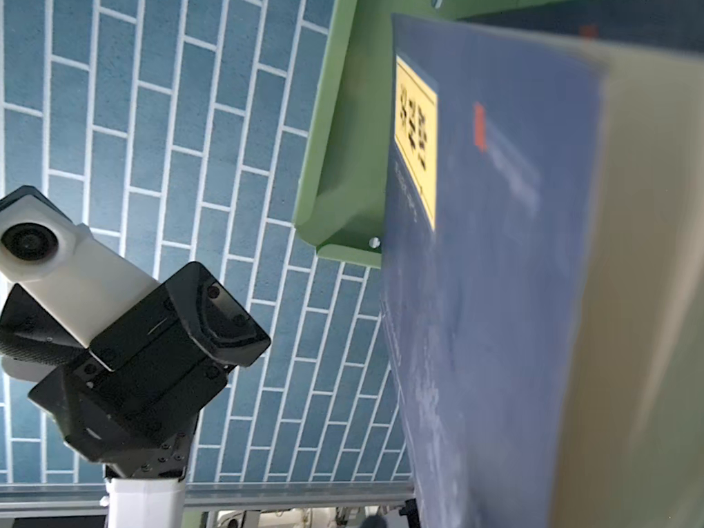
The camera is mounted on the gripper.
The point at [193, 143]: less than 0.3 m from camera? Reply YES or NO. NO.
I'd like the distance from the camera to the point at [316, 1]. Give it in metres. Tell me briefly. 0.616 m from the camera.
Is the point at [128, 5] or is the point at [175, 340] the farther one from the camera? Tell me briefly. the point at [128, 5]
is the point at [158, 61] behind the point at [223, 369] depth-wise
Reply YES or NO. YES.
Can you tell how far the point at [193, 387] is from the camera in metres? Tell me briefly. That's 0.299 m.
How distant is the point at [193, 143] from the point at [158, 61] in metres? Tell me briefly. roughly 0.095 m
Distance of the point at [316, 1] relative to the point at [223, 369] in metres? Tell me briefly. Close to 0.483 m.
